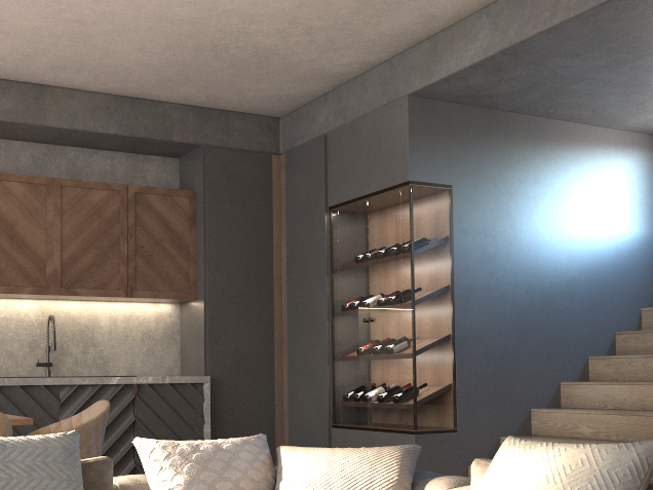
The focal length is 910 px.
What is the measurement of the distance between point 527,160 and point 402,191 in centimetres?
105

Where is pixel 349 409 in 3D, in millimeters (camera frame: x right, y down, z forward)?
(165, 1167, 6396)

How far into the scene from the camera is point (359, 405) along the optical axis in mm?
6288

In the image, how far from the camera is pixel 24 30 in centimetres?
554

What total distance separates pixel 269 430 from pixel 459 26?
335cm

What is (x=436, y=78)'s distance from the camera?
5782mm

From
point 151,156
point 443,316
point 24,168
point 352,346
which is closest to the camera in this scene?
point 443,316

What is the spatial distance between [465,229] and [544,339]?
0.99 m

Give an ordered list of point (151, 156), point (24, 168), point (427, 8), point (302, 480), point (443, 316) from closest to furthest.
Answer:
point (302, 480) < point (427, 8) < point (443, 316) < point (24, 168) < point (151, 156)

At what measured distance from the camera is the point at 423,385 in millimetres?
5808

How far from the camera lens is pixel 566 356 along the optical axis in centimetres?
648

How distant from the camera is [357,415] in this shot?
6.30m

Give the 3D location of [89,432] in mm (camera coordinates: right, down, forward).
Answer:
(-1108, 877, 4132)

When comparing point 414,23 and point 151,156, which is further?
point 151,156

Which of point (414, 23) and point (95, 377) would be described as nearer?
point (414, 23)

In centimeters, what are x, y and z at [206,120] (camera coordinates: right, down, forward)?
(-94, -97, 717)

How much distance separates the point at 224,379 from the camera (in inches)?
273

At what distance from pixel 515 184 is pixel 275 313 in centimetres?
212

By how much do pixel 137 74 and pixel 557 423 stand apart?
12.2ft

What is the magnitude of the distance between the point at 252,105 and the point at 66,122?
4.75ft

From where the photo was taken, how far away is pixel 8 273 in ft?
20.8

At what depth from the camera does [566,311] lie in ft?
21.4

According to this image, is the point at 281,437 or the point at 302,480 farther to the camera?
the point at 281,437
